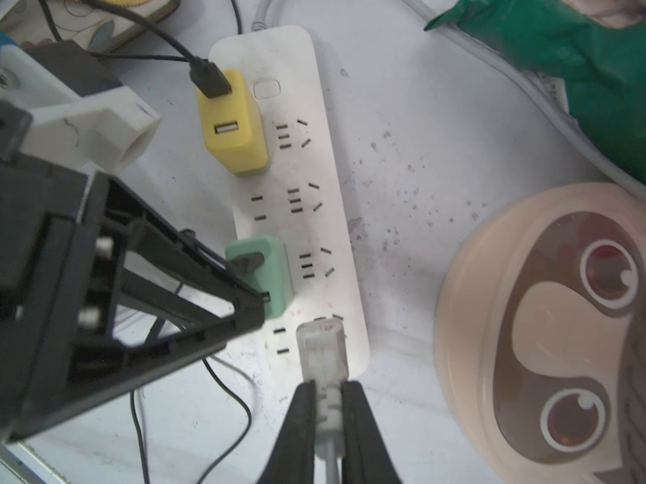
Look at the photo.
[INFO] greater camera distance (the point at column 34, row 190, the point at column 240, row 260): point at column 240, row 260
[INFO] greater camera distance (the point at column 315, row 255, the point at column 36, row 204): point at column 315, row 255
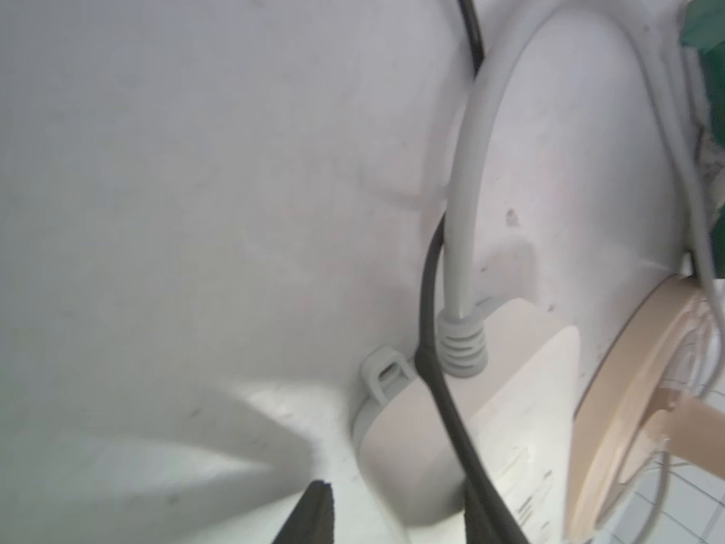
[INFO] greater camera distance (the point at column 653, row 29, the point at column 129, row 395): point at column 653, row 29
[INFO] greater camera distance (the point at column 413, row 33, the point at column 7, row 289): point at column 413, row 33
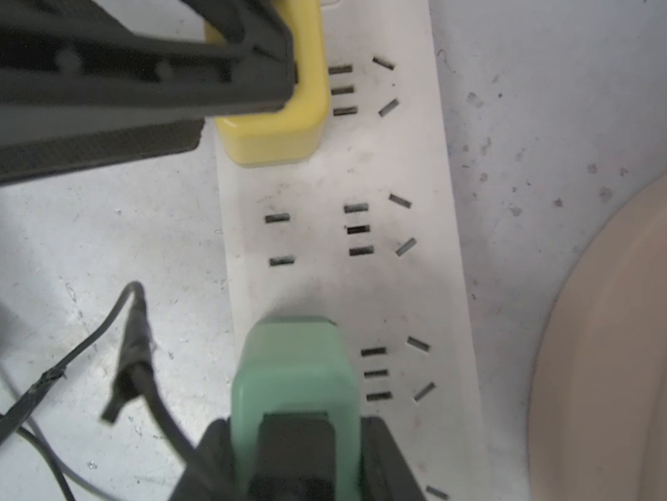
[INFO] greater camera distance (the point at column 563, row 319, the point at column 215, row 59): point at column 563, row 319
[INFO] greater camera distance (the point at column 498, row 73, the point at column 407, row 472): point at column 498, row 73
